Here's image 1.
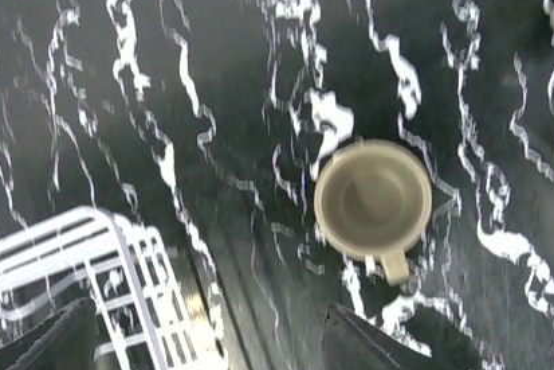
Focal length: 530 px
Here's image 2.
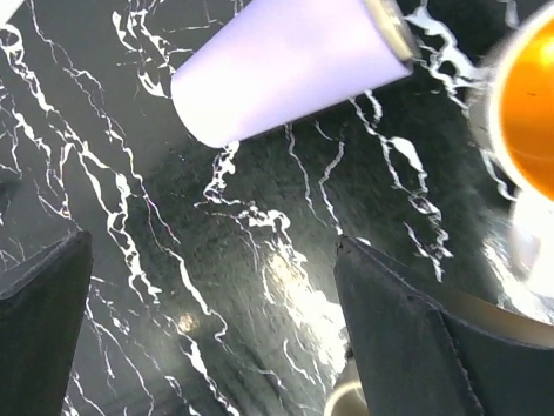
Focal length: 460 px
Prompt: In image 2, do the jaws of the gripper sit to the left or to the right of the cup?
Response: Left

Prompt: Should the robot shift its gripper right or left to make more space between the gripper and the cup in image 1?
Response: Left

